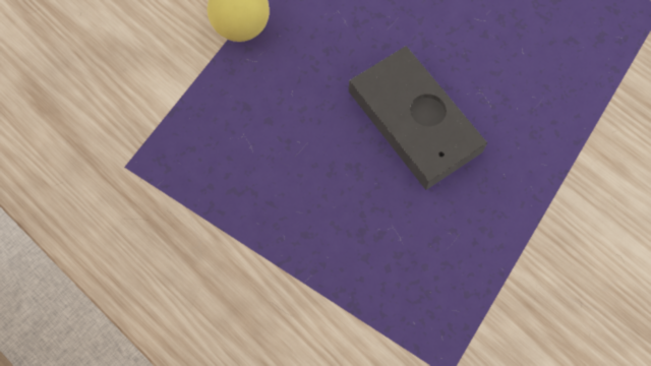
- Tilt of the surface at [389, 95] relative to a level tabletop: 0 deg
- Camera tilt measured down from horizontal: 69 deg
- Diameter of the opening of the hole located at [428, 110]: 32 millimeters
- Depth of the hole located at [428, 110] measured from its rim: 7 millimeters
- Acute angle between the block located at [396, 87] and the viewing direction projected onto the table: 35 deg
